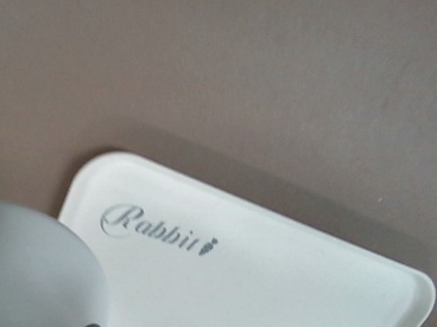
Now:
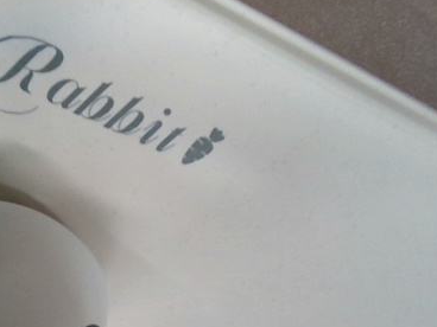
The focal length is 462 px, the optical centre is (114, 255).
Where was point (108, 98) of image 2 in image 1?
[164, 228]
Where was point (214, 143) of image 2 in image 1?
[214, 244]
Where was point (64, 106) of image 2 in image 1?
[143, 232]
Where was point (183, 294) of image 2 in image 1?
[202, 322]
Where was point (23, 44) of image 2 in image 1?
[126, 207]
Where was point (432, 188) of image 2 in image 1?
[320, 258]
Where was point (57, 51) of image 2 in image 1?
[142, 209]
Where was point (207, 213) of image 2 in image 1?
[212, 278]
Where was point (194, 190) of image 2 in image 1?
[205, 267]
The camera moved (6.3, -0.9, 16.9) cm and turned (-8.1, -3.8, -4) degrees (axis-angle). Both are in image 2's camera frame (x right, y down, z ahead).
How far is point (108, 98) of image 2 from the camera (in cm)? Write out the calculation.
In image 1: (164, 228)
Lens distortion: small
With the camera's turn undone = (164, 228) rotated by (8.1, 3.8, 4) degrees = (201, 166)
Shift in x = 201 - 108 = 93 px
Pixels from centre = 201 - 114 = 87 px
Depth = (focal length × move right - pixels from centre × move ahead) / shift = (462 × 6.3 - 87 × 16.9) / 93 = (2910.6 - 1470.3) / 93 = 1440.3 / 93 = 15.5 cm
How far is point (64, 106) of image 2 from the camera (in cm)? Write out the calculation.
In image 1: (143, 232)
Lens distortion: small
With the camera's turn undone = (143, 232) rotated by (8.1, 3.8, 4) degrees = (179, 169)
Shift in x = 179 - 64 = 115 px
Pixels from centre = 179 - 114 = 65 px
Depth = (focal length × move right - pixels from centre × move ahead) / shift = (462 × 6.3 - 65 × 16.9) / 115 = (2910.6 - 1098.5) / 115 = 1812.1 / 115 = 15.8 cm
